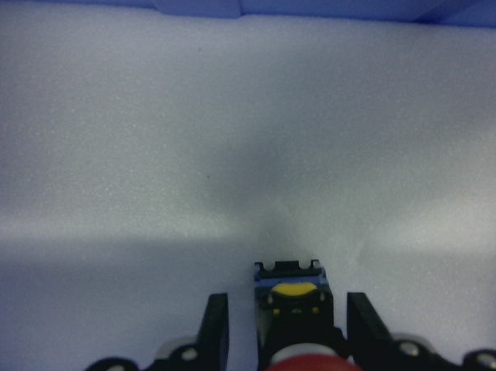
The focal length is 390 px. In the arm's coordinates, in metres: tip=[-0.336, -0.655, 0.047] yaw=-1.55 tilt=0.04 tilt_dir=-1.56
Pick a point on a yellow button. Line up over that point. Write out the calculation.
Yellow button: at (303, 288)
Where the gripper would land: (282, 296)
Error right in the image ~ 0.005 m
Error up in the image ~ 0.019 m
Image right, in the arm's axes = (cos(yaw), sin(yaw)) = (cos(-1.55), sin(-1.55)) = (0.021, -1.000)
Image up, in the arm's axes = (-sin(yaw), cos(yaw)) = (1.000, 0.021)
Move = error right * image right + error up * image up = 0.005 * (0.021, -1.000) + 0.019 * (1.000, 0.021) = (0.019, -0.005) m
Target = tip + move = (-0.336, -0.655) + (0.019, -0.005) = (-0.317, -0.660) m
Length of the move = sqrt(0.019**2 + (-0.005)**2) = 0.01965 m
Lined up before moving (within 0.02 m)? 0.01965 < 0.02, so yes
